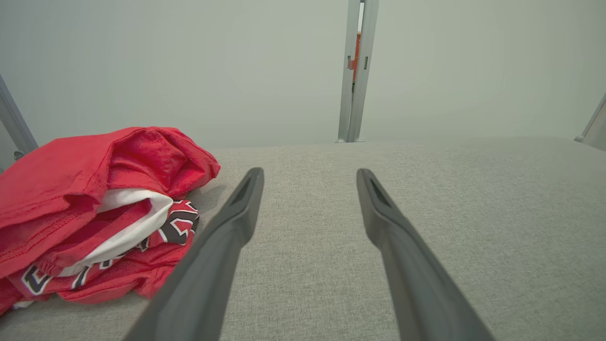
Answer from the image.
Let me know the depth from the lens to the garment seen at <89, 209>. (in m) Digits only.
0.164
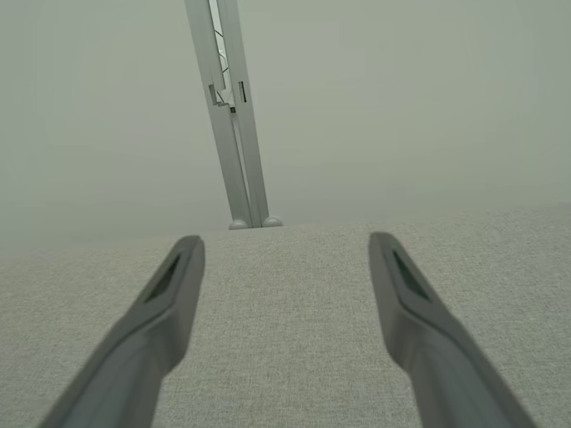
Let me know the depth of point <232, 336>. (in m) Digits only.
0.317
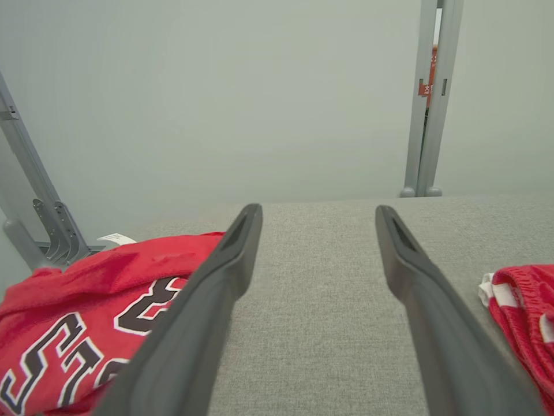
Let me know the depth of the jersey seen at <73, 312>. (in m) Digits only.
0.220
